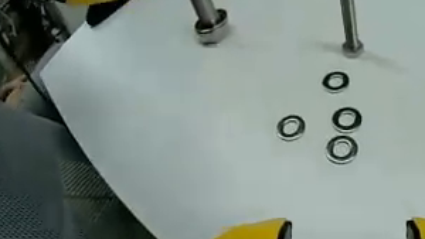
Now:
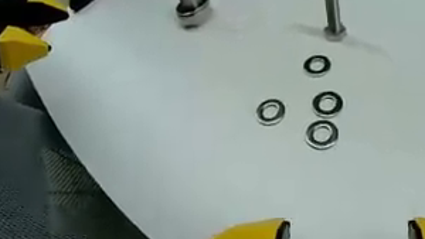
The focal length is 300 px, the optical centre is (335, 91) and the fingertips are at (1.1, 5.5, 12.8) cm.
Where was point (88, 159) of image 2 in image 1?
[104, 167]
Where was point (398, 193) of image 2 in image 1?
[410, 203]
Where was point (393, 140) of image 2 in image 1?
[409, 154]
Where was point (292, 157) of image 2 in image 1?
[311, 172]
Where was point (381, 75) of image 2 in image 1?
[398, 90]
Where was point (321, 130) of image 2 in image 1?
[341, 145]
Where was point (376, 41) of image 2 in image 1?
[391, 55]
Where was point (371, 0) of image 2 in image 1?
[387, 16]
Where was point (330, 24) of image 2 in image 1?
[348, 41]
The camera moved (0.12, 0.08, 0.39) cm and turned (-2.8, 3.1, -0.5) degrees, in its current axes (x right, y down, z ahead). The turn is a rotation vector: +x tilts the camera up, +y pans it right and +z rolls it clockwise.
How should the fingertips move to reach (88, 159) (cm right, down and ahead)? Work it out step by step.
Same point in image 1: (104, 167)
Lens distortion: too large to triangulate
Depth by eye ≈ 17.7 cm
Right of the camera ≈ -20.1 cm
Down from the camera ≈ 5.6 cm
From the fingertips = (right, down, depth) - fingertips = (-20.1, 5.6, 17.7) - (1.1, 5.5, 12.8) = (-21.2, 0.1, 4.9) cm
Is that point where the fingertips would close? no
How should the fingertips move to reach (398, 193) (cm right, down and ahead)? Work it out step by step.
Same point in image 1: (410, 203)
Lens distortion: too large to triangulate
Depth by eye ≈ 15.2 cm
Right of the camera ≈ 3.4 cm
Down from the camera ≈ 5.5 cm
From the fingertips = (right, down, depth) - fingertips = (3.4, 5.5, 15.2) - (1.1, 5.5, 12.8) = (2.3, 0.0, 2.4) cm
Is that point where the fingertips would close? no
